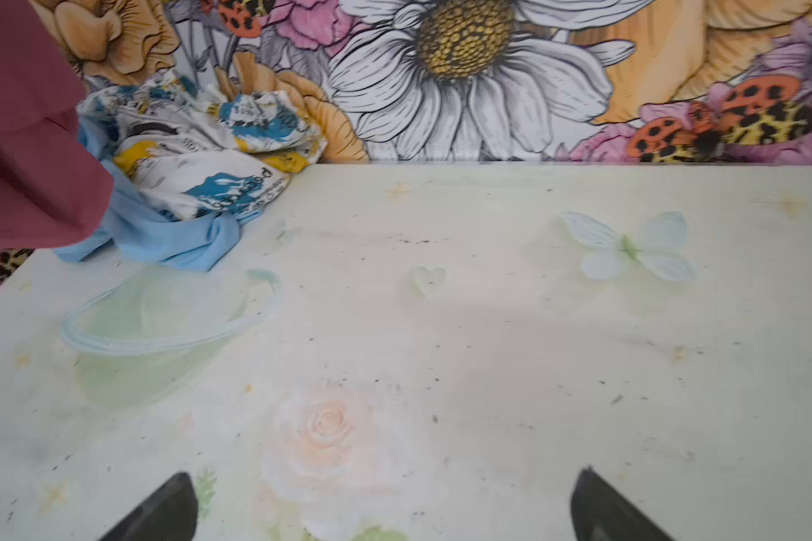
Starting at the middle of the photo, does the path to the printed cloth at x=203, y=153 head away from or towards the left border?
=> towards
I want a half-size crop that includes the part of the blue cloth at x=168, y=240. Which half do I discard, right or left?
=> right
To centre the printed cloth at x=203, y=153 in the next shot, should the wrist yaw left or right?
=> left
